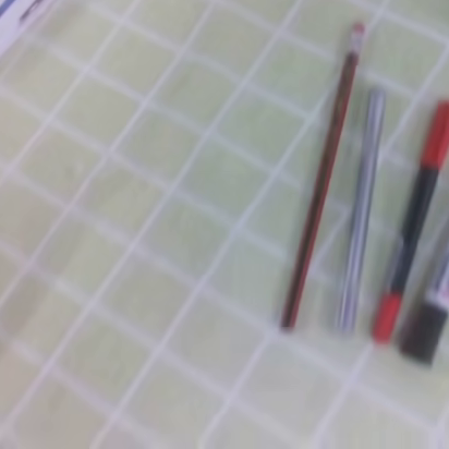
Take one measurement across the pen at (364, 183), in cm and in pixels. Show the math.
Actual size ≈ 13.5 cm
Endpoints: (344, 331), (378, 88)
Size in pixels = sqrt((378 - 344)^2 + (331 - 88)^2) = 245 px
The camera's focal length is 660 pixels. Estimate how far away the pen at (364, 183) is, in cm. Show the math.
Distance from the camera = focal length * actual size / size in pixels = 660 * 13.5 / 245 = 36.4 cm
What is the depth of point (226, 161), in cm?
37.5
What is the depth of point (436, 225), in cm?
34.8
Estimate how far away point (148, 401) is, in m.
0.341
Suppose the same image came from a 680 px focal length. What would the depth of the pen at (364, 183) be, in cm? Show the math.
Distance from the camera = focal length * actual size / size in pixels = 680 * 13.5 / 245 = 37.5 cm
